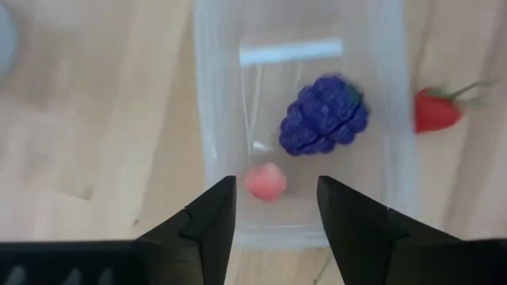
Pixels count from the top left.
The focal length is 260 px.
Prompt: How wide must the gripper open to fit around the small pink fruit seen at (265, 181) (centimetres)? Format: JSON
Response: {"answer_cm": 2.9}

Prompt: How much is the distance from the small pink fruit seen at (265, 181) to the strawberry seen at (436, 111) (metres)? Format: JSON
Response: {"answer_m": 0.123}

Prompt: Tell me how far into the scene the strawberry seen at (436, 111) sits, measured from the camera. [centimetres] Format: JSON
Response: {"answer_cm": 16.9}

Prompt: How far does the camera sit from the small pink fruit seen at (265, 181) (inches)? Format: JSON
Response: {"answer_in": 7.1}

